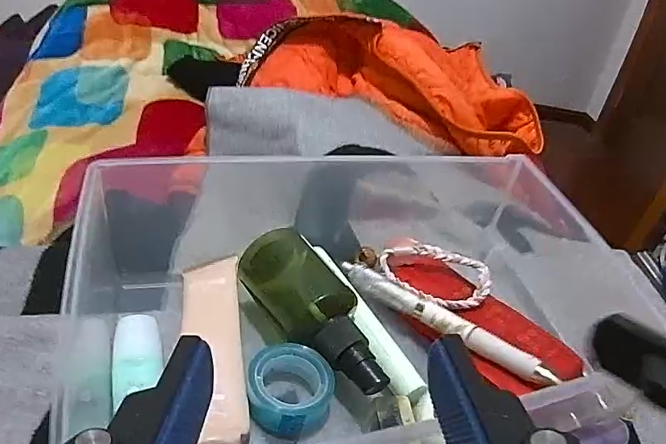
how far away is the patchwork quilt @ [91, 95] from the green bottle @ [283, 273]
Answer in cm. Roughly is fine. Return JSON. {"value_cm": 48}
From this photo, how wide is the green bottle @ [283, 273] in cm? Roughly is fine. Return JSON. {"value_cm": 4}
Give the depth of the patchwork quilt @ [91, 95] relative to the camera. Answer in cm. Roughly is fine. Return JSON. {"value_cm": 58}
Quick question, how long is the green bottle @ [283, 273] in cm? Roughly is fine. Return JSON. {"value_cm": 10}
